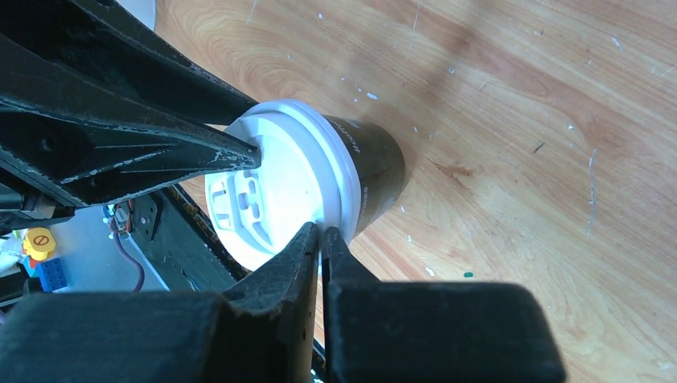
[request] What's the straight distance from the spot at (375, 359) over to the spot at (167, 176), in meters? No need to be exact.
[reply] 0.16 m
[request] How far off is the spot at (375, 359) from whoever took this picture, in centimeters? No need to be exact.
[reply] 3 cm
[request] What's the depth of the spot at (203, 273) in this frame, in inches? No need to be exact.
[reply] 16 in
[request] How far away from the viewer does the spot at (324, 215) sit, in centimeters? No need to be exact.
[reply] 14 cm
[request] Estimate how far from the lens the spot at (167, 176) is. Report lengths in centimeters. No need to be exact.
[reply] 16 cm
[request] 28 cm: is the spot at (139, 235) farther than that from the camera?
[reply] yes
